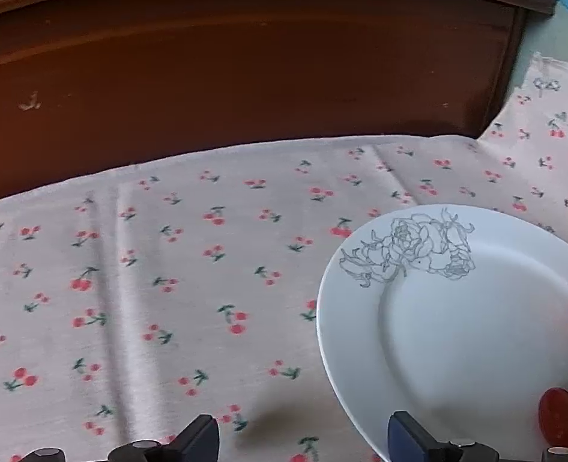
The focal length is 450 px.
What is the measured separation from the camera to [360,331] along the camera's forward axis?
0.673ft

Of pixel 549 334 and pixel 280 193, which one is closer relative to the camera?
pixel 549 334

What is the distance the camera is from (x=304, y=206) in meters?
0.284

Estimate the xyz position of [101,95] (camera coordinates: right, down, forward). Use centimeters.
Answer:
(-11.9, -9.3, 27.0)

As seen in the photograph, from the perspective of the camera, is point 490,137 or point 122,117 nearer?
point 122,117

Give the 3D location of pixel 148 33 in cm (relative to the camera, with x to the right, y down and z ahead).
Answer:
(-8.4, -12.6, 25.3)

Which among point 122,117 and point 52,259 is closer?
point 52,259

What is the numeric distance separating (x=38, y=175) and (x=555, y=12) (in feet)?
1.399

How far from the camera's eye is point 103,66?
0.257m

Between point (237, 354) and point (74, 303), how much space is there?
3.71 inches

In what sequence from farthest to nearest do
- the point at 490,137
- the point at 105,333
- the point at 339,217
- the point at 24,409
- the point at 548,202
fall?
the point at 490,137, the point at 548,202, the point at 339,217, the point at 105,333, the point at 24,409

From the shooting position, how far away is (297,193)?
295 mm

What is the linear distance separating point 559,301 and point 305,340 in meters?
0.156

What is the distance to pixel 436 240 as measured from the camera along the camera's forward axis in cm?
25.5

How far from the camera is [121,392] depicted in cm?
17.9

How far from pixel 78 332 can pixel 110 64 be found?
0.166 m

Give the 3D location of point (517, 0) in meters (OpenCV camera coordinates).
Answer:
(0.177, -0.192, 0.287)

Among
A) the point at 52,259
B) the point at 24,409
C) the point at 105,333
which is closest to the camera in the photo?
the point at 24,409

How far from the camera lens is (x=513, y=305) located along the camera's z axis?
0.225 m

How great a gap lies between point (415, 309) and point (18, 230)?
249 mm

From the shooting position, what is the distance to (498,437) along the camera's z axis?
0.163m

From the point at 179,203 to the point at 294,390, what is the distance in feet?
0.484

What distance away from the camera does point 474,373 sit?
7.45 inches
